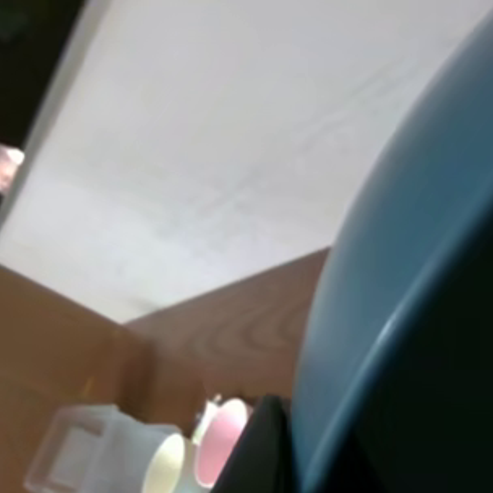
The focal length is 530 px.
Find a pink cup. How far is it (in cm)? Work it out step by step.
Position in the image: (224, 427)
Edge pixels: (197, 480), (238, 401)
Apparent size = sqrt((238 - 197)^2 + (480 - 401)^2) = 89 px
Real size: about 7.7 cm
Distance from the camera = focal length * real size / apparent size = 530 * 7.7 / 89 = 45.9 cm
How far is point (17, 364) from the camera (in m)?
1.227
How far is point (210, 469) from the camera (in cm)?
47.0
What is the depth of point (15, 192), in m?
0.913
